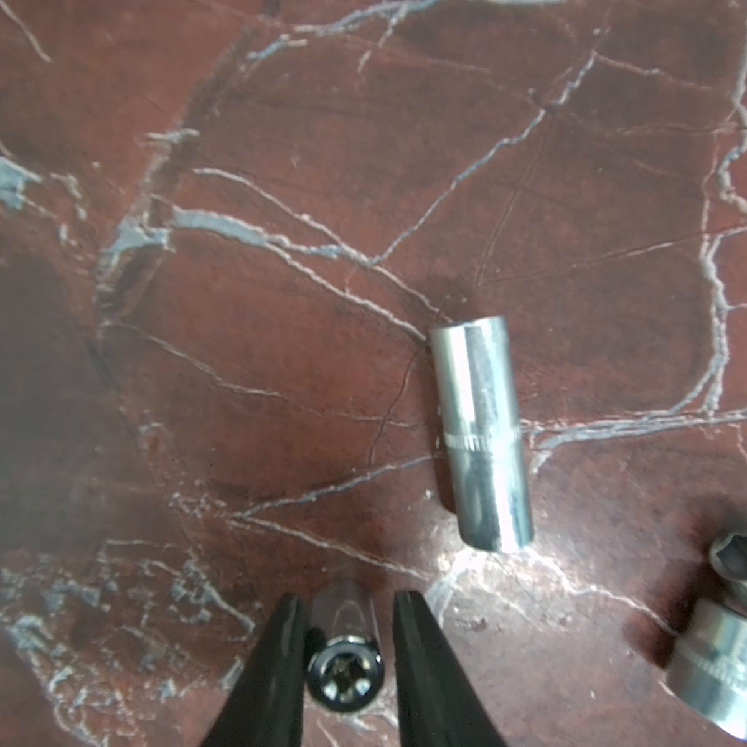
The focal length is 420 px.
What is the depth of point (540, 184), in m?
0.100
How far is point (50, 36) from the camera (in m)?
0.093
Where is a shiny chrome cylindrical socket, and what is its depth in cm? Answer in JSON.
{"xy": [472, 356], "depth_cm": 8.8}
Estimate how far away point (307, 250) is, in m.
0.099
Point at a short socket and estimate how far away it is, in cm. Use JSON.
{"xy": [725, 652], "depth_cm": 9.9}
